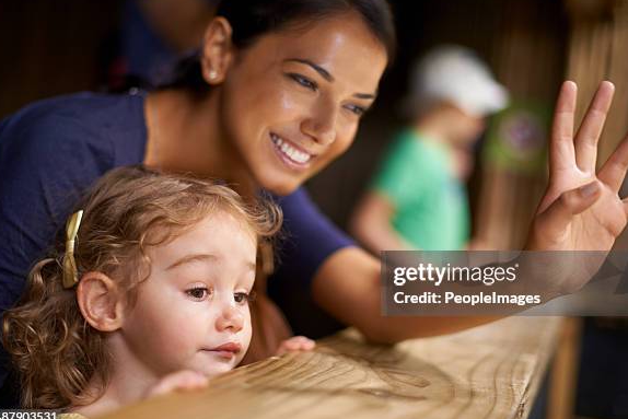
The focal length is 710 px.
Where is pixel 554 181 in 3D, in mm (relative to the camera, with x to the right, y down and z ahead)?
(228, -27, 675)

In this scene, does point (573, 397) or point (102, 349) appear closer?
point (102, 349)

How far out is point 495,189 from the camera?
281 cm

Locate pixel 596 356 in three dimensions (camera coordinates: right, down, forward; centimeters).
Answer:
(102, 53, 257)

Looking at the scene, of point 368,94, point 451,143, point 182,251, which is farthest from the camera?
point 451,143

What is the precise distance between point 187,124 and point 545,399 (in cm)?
91

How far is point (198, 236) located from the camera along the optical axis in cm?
69

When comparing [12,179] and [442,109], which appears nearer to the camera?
[12,179]

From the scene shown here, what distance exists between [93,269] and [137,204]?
77mm

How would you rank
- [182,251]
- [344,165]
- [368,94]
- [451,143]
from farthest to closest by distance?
[344,165]
[451,143]
[368,94]
[182,251]

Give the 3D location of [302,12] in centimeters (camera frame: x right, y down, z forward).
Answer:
(-1, -22, 81)

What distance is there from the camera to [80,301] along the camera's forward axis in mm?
699

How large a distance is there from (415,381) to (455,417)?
142 millimetres

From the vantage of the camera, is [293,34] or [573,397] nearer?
[293,34]

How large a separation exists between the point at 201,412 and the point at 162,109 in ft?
2.13

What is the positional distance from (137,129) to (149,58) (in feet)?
4.72

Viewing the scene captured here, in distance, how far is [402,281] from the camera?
0.87m

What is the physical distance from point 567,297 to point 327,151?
1.07ft

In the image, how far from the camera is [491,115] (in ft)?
8.68

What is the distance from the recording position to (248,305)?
79cm

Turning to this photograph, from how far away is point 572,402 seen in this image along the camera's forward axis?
96.4 inches

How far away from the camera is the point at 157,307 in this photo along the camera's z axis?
675 millimetres

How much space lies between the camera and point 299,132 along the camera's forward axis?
82cm
